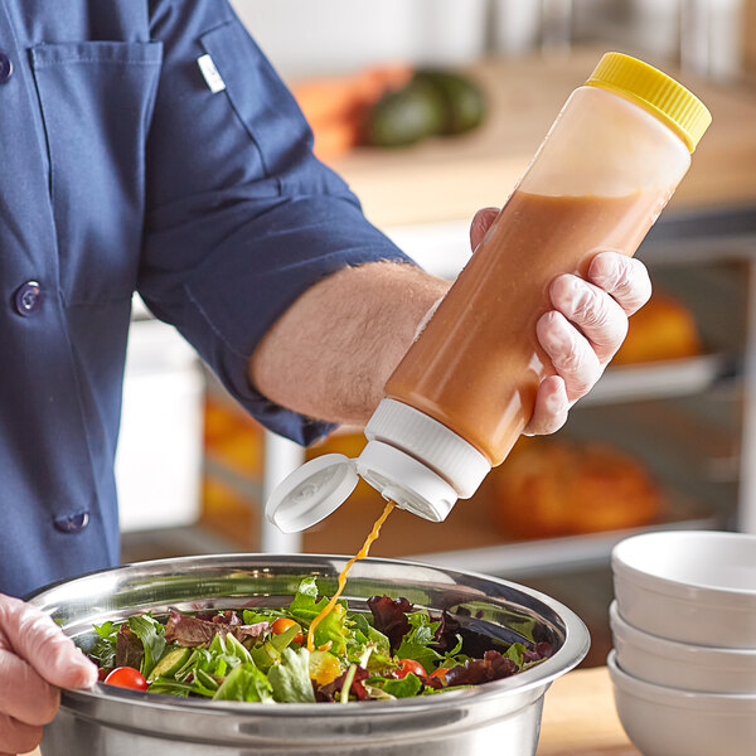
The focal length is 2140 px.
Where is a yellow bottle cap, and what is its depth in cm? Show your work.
Position in the image: (654, 95)
Edges: (600, 61), (707, 127)
Apparent size = √((707 − 600)² + (127 − 61)²) = 126 px
Real size ≈ 6.8 cm
Distance from the camera = focal length × real size / apparent size = 2140 × 6.8 / 126 = 115.5 cm
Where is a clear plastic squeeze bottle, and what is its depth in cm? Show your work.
Position in the image: (510, 295)
Edges: (295, 529), (669, 80)
Apparent size = √((669 − 295)² + (529 − 80)²) = 584 px
Real size ≈ 32.2 cm
Distance from the camera = focal length × real size / apparent size = 2140 × 32.2 / 584 = 118.0 cm
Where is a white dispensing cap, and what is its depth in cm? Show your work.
Position in the image: (387, 468)
Edges: (269, 500), (475, 450)
Apparent size = √((475 − 269)² + (500 − 450)²) = 212 px
Real size ≈ 11.5 cm
Distance from the camera = focal length × real size / apparent size = 2140 × 11.5 / 212 = 116.1 cm
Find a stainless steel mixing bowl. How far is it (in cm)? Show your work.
Position in the image: (323, 721)
Edges: (66, 691), (572, 664)
Apparent size = √((572 − 66)² + (691 − 664)²) = 507 px
Real size ≈ 26.8 cm
Distance from the camera = focal length × real size / apparent size = 2140 × 26.8 / 507 = 113.1 cm
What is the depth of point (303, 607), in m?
1.27
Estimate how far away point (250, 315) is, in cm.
160.7
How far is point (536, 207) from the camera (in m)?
1.18
